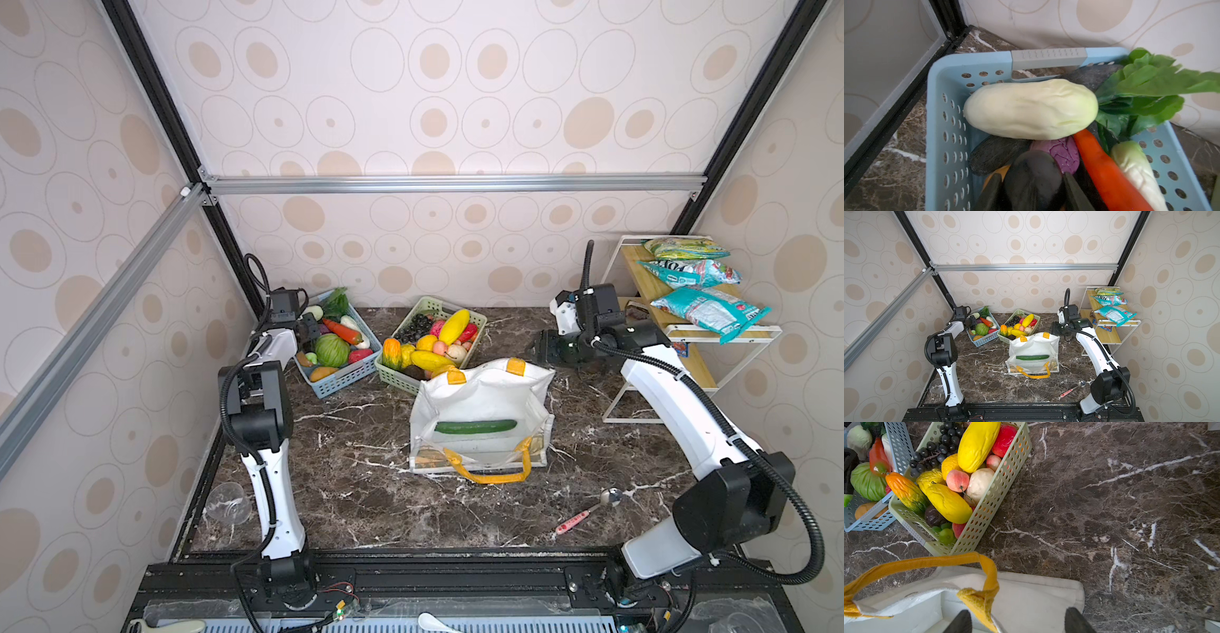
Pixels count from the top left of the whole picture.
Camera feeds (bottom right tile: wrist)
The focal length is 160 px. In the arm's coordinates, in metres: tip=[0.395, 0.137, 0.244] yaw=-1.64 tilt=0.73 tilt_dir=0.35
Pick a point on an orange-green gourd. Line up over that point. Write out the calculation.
Orange-green gourd: at (907, 491)
Going straight down, the gripper lands at: (1059, 576)
Error right in the picture ≈ -0.288 m
Error up in the picture ≈ 0.158 m
Picture right, in the arm's axes = (cos(yaw), sin(yaw)) = (cos(-1.64), sin(-1.64)) = (-0.069, -0.998)
Picture up, in the arm's axes = (-sin(yaw), cos(yaw)) = (0.998, -0.069)
Move = error right × picture right + error up × picture up = -0.288 × (-0.069, -0.998) + 0.158 × (0.998, -0.069) = (0.178, 0.277) m
New position = tip + move = (0.395, 0.137) + (0.178, 0.277) = (0.573, 0.414) m
Length of the move = √(0.178² + 0.277²) = 0.329 m
Lined up before moving (within 0.02 m)? 0.329 ≥ 0.02, so no
